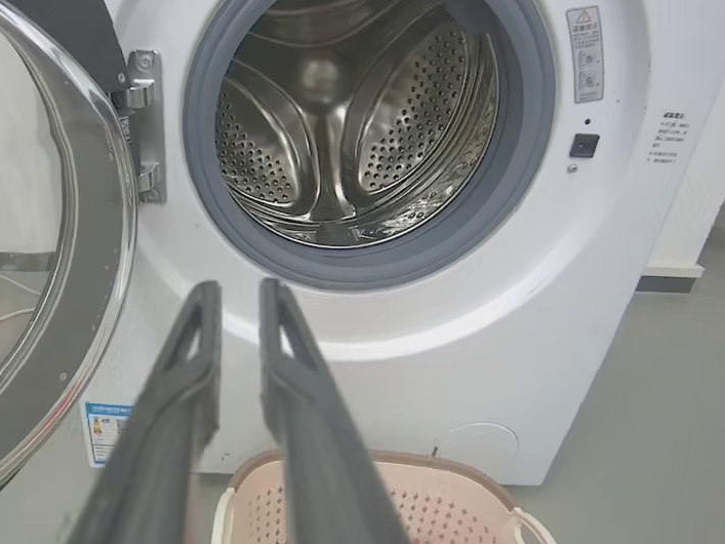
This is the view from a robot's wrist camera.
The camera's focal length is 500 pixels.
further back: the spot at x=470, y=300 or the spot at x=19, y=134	The spot at x=470, y=300.
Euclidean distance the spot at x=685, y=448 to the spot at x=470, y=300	22.0 in.
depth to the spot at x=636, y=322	48.3 in.
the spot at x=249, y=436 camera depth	24.6 in.
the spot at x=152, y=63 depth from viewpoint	16.4 in.
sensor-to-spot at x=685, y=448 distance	35.8 in.
